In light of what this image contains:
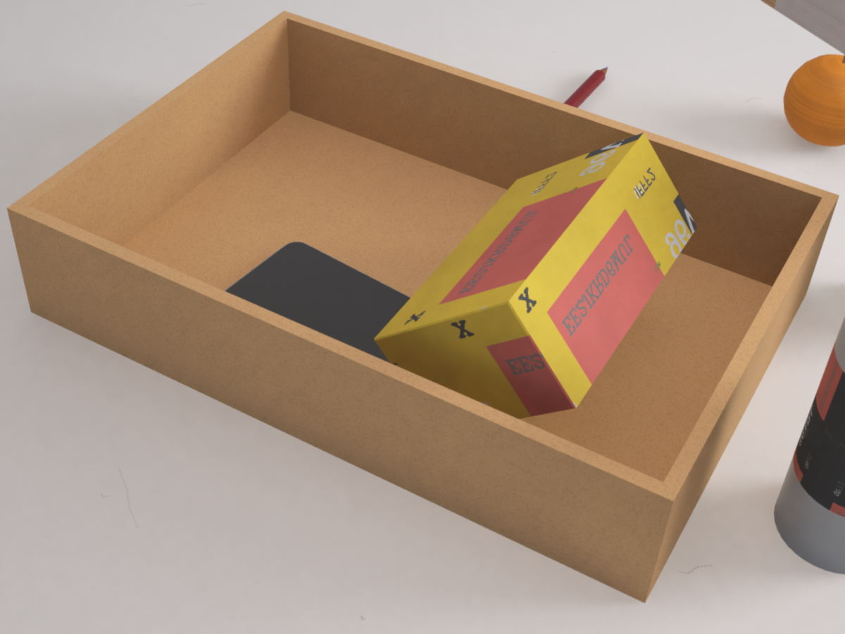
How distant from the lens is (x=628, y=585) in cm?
57.5

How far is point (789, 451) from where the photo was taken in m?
0.65

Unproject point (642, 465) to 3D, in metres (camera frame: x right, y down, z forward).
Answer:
(0.114, 0.077, 0.636)

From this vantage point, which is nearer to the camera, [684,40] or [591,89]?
[591,89]

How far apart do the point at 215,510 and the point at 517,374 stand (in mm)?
164

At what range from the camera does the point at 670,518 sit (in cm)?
53.7

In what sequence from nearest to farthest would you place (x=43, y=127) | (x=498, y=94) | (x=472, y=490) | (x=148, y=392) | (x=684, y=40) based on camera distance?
(x=472, y=490), (x=148, y=392), (x=498, y=94), (x=43, y=127), (x=684, y=40)

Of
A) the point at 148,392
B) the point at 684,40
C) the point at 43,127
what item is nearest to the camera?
the point at 148,392

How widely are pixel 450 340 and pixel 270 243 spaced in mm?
203

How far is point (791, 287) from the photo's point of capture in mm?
642

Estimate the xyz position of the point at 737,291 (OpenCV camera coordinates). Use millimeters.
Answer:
(190, -15, 741)

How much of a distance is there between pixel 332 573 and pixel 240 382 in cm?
11.7

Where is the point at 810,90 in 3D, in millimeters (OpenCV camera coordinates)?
(263, -154, 833)

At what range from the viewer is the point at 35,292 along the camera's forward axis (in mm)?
691

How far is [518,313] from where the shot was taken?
22.15 inches

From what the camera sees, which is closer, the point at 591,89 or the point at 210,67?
the point at 210,67

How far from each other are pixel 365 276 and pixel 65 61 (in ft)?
1.11

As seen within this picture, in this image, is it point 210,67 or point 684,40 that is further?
point 684,40

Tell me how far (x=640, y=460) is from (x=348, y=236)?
0.24 meters

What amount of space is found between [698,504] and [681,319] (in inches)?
5.37

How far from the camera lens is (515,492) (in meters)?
0.58

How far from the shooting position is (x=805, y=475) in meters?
0.58

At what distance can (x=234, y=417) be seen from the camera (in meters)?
0.65
